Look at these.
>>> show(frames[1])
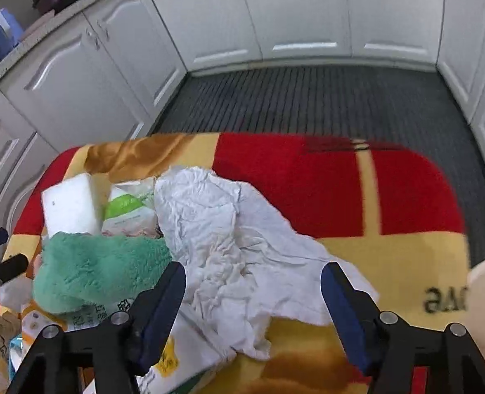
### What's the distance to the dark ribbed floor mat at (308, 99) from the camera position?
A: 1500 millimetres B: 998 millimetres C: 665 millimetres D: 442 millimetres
B

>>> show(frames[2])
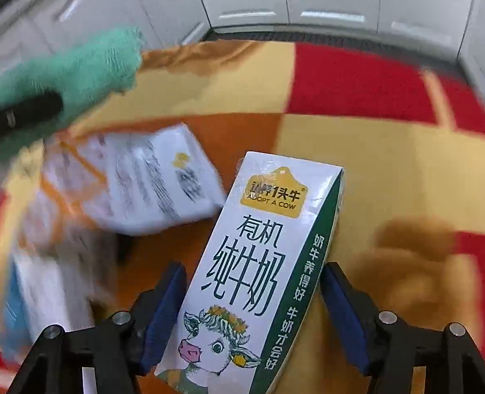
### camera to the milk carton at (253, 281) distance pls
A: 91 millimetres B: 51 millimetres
A

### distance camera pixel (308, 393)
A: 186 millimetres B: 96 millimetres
B

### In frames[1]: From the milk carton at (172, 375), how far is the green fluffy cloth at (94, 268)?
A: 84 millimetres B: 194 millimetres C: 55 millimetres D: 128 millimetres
A

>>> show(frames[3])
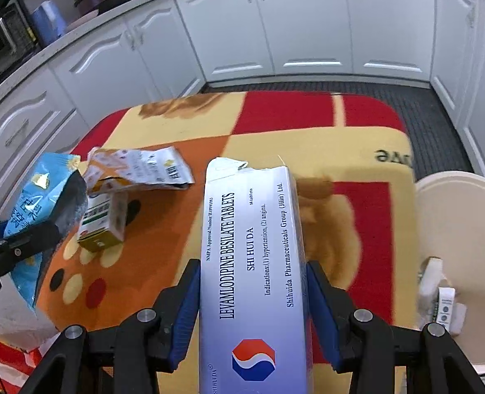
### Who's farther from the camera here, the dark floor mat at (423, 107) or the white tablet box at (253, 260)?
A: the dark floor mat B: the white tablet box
A

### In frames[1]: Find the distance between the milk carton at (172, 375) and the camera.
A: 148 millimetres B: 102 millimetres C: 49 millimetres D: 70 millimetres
B

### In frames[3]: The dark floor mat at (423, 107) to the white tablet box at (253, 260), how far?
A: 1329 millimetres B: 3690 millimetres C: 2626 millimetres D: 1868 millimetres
A

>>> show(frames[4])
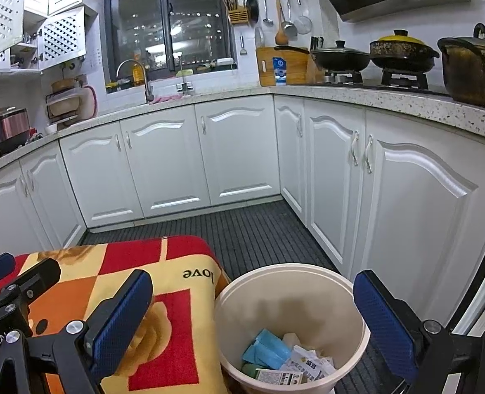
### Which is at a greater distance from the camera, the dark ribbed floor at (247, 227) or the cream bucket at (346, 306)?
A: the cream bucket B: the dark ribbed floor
B

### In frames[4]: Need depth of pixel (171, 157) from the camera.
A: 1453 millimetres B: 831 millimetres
A

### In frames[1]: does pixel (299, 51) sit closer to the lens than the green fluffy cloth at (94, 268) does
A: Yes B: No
B

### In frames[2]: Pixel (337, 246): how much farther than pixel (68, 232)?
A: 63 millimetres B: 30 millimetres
B

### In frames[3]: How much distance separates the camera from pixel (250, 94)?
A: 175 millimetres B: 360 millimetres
B

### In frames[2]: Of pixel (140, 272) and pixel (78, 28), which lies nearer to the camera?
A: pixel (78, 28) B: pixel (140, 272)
B

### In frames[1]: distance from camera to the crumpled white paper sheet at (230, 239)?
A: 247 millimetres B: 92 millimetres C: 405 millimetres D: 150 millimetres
D

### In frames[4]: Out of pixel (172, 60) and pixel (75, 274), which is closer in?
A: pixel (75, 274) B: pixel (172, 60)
A

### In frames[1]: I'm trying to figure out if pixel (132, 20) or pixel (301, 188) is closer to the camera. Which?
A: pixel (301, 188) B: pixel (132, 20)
A

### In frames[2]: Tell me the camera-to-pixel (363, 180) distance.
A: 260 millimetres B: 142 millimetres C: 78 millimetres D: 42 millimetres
B

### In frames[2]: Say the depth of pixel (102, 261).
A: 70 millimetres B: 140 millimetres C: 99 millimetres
B

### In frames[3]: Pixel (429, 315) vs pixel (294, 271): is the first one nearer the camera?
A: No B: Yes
A

